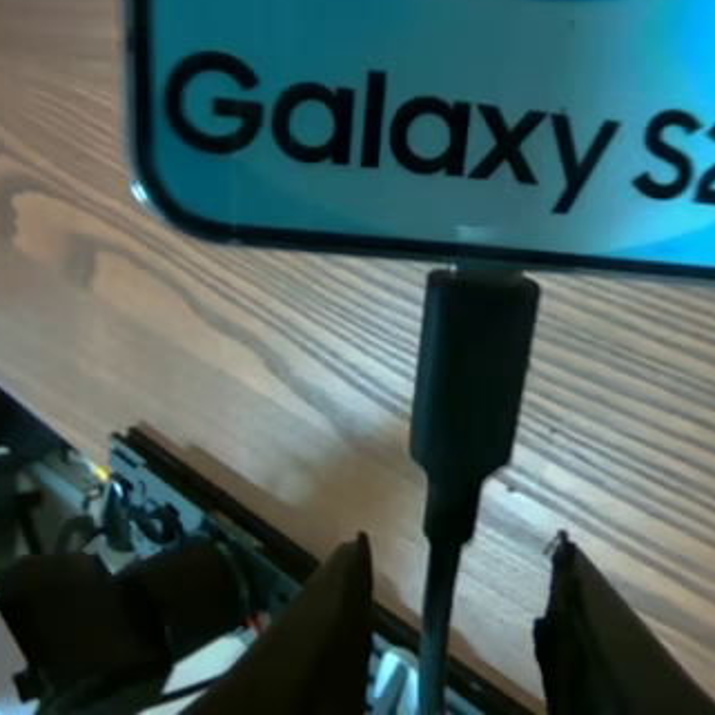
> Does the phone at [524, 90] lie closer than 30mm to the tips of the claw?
no
